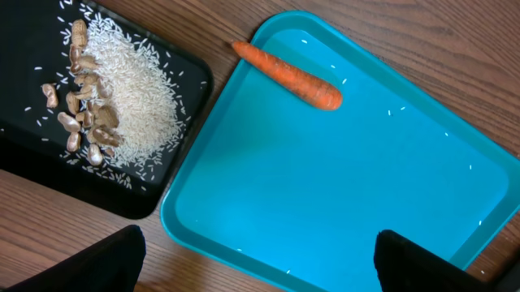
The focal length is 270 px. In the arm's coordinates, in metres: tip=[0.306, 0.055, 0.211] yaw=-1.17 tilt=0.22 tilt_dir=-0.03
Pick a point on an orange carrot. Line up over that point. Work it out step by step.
Orange carrot: pixel (313, 89)
Spot straight below the gripper: (242, 128)
Offset right in the image ≈ 0.072 m
Offset up in the image ≈ 0.046 m
Image right, in the arm's axes = (cos(yaw), sin(yaw)) = (cos(-1.17), sin(-1.17)) = (0.390, -0.921)
Image up, in the arm's axes = (-sin(yaw), cos(yaw)) = (0.921, 0.390)
Move = offset right · image right + offset up · image up = 0.072 · (0.390, -0.921) + 0.046 · (0.921, 0.390) = (0.070, -0.048) m
New position = tip + move = (0.306, 0.055) + (0.070, -0.048) = (0.376, 0.007) m
Length of the move = √(0.070² + (-0.048)²) = 0.085 m
Lined up to begin with (within 0.02 m)? 0.085 ≥ 0.02, so no
